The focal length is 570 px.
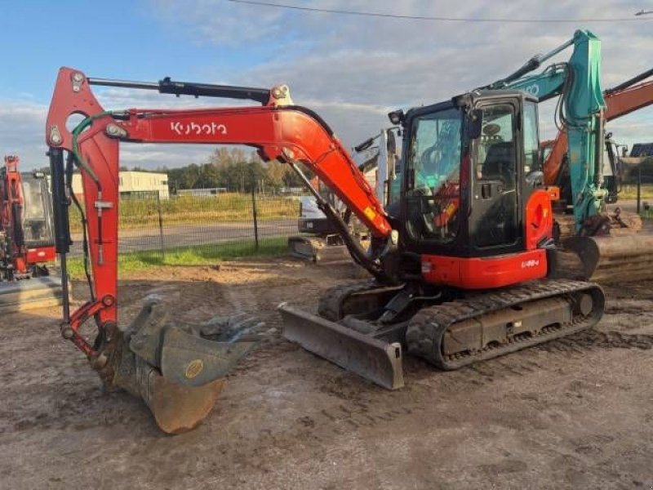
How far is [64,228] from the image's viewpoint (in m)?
4.46

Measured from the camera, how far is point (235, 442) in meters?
4.19

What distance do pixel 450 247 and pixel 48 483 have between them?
3934mm

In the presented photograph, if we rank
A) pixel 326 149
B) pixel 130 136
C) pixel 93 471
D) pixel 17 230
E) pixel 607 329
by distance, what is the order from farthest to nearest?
pixel 17 230, pixel 607 329, pixel 326 149, pixel 130 136, pixel 93 471

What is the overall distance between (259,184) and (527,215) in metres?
17.7

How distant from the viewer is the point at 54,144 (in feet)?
14.2

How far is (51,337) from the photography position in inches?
291

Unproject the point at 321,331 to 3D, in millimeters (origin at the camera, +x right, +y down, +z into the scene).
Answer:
(-55, 900, 5980)

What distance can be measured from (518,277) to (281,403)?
9.01 feet

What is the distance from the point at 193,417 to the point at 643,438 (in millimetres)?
3272

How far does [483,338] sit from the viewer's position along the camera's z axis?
563 centimetres

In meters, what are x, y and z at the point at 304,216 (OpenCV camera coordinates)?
(-0.54, -0.70, 14.20)

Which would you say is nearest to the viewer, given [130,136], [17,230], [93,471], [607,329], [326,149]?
[93,471]

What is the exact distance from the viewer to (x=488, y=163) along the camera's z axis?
561 cm

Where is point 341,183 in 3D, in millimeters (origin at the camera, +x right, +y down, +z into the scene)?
(149, -608, 5641)

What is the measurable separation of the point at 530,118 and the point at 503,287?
177cm

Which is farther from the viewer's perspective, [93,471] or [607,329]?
[607,329]

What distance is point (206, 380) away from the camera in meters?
4.27

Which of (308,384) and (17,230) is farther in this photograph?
(17,230)

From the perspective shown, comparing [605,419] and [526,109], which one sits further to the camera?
[526,109]

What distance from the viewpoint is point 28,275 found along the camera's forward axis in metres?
10.9

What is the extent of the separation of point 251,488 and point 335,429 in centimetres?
97

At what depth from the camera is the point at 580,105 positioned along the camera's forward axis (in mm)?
9453
